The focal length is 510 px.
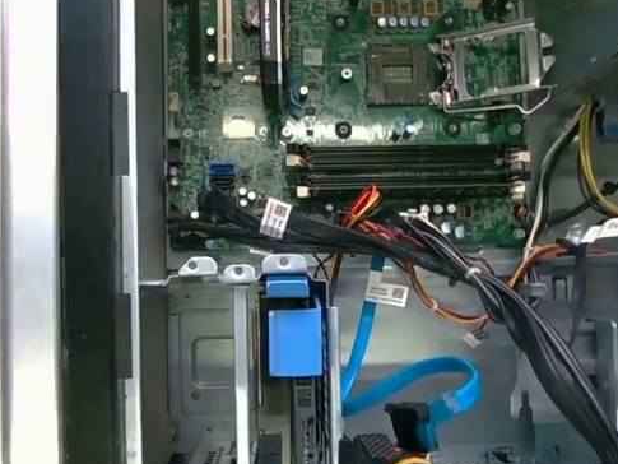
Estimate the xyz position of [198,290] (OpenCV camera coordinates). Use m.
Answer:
(-0.077, 0.040, 0.348)

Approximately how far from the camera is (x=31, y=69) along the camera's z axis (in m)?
0.361

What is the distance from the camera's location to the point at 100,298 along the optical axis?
0.179m

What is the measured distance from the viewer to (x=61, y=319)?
7.02 inches

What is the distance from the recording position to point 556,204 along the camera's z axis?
0.364 m

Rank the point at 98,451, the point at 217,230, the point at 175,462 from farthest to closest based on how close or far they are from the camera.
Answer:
the point at 175,462 > the point at 217,230 > the point at 98,451

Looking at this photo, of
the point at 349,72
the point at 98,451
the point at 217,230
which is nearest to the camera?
the point at 98,451

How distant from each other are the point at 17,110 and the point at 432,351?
344 millimetres

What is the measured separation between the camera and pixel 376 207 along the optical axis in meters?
0.305

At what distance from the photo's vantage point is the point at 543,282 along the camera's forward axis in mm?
326

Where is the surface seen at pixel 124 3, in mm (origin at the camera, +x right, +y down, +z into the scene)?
(-71, -87, 194)

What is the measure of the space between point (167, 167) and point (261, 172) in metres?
0.063

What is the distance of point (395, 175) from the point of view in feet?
1.118

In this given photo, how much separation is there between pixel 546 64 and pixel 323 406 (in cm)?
26.4

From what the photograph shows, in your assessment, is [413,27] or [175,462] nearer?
[175,462]

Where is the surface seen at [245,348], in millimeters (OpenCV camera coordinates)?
(-26, 47, 200)

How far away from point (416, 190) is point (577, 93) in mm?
117

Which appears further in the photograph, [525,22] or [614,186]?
[614,186]

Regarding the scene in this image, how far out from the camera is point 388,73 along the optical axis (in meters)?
0.356

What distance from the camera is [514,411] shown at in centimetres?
29.9

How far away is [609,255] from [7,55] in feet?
1.339

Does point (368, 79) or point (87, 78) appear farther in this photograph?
point (368, 79)

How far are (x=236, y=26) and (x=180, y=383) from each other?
0.248m
